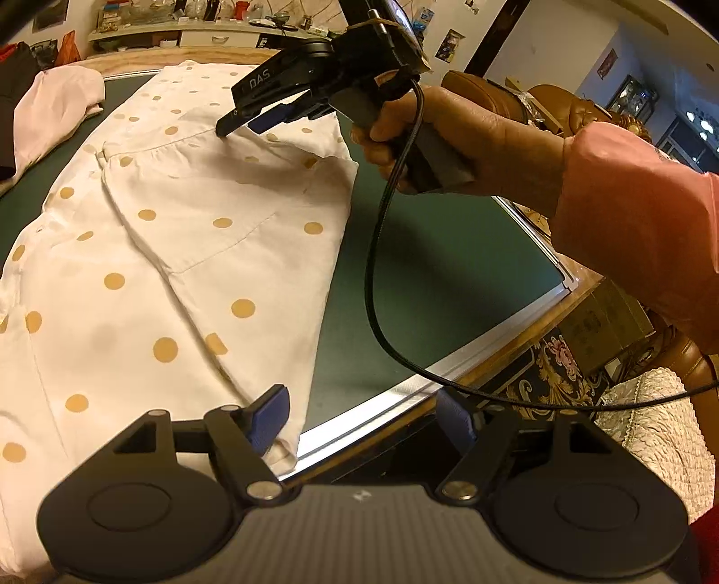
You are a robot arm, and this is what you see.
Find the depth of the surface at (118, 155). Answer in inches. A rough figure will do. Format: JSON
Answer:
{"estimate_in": 8}
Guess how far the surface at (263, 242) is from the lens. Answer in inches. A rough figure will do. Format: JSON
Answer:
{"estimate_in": 8}
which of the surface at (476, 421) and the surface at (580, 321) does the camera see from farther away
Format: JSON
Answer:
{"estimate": "surface at (580, 321)"}
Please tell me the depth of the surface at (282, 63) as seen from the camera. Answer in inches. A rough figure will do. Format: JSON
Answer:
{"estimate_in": 7}
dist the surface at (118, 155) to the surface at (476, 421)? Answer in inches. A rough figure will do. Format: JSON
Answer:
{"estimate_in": 12}
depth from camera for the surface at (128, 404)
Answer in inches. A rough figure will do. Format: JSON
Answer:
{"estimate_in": 5}
